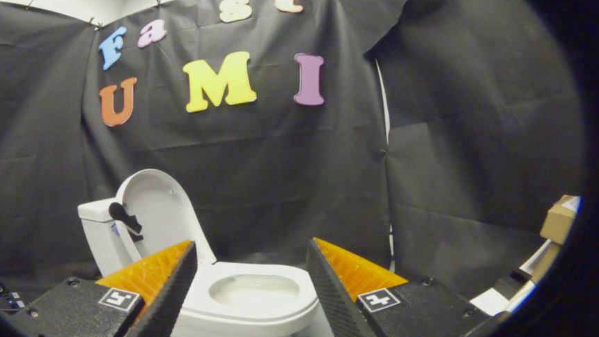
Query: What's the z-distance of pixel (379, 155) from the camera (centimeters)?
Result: 104.8 centimetres.
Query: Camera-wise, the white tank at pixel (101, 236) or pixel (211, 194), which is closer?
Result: The white tank at pixel (101, 236).
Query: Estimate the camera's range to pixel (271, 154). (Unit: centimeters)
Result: 115.4 centimetres.
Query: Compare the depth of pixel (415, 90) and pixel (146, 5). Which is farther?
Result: Pixel (146, 5).
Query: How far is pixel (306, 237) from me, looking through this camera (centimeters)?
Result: 123.5 centimetres.
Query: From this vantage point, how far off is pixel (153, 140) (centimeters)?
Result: 108.9 centimetres.
